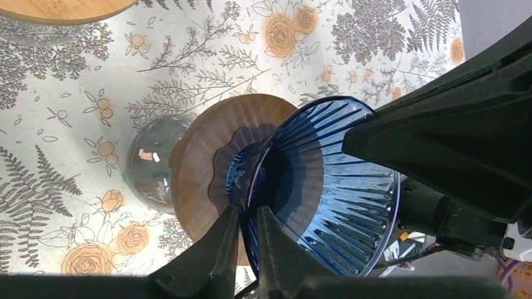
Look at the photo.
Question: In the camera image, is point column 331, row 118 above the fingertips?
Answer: yes

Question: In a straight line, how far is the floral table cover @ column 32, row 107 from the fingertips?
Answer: 0.203 meters

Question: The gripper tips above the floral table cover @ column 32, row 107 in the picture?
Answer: no

